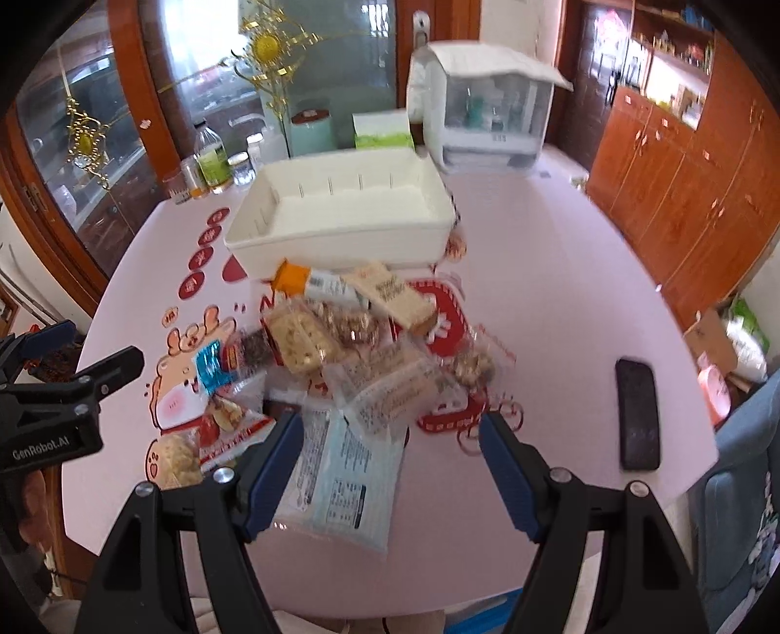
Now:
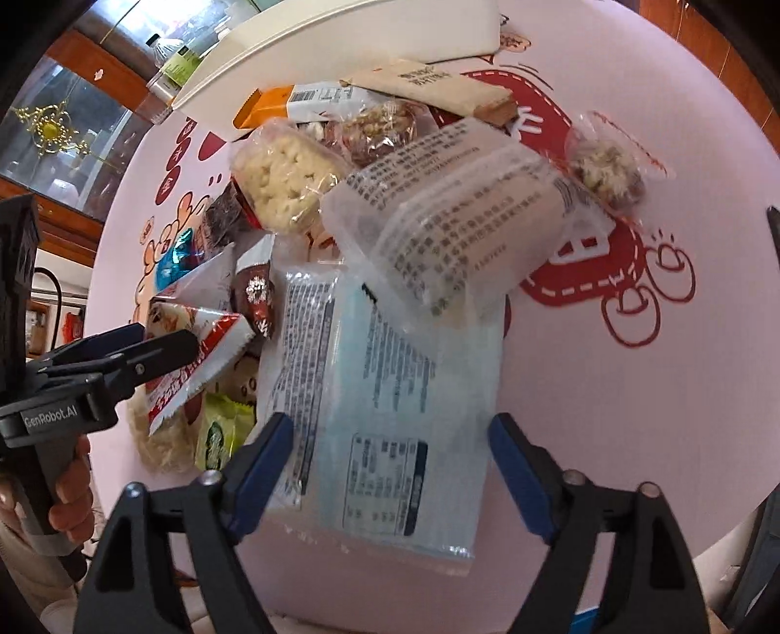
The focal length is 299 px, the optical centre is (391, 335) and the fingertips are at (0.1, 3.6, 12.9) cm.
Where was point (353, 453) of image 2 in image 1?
[334, 486]
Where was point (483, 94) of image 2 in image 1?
[419, 311]
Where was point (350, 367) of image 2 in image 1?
[334, 450]
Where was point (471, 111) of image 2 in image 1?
[408, 327]
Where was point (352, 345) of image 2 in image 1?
[336, 441]
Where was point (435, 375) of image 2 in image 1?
[371, 458]
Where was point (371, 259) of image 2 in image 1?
[349, 406]
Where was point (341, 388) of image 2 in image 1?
[330, 458]
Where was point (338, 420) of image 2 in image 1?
[328, 471]
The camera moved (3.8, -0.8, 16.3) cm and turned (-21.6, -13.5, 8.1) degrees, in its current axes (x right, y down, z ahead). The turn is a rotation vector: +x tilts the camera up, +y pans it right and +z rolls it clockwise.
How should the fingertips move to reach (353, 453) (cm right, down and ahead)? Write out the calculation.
Same point in image 1: (334, 486)
Lens distortion: too large to triangulate
Depth by eye ≈ 11.0 cm
Right of the camera ≈ -1.5 cm
Down from the camera ≈ 4.6 cm
Offset = (right, down, depth) − fingertips = (-1.5, 4.6, 11.0) − (0.1, 3.6, 12.9) = (-1.6, 1.0, -1.9) cm
If I closed now, would that point be between the fingertips? yes
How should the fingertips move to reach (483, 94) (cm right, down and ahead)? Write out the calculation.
Same point in image 1: (419, 311)
Lens distortion: too large to triangulate
Depth by eye ≈ 14.1 cm
Right of the camera ≈ 6.1 cm
Down from the camera ≈ -15.8 cm
Offset = (right, down, depth) − fingertips = (6.1, -15.8, 14.1) − (0.1, 3.6, 12.9) = (6.0, -19.4, 1.2) cm
If I closed now, would that point be between the fingertips? no
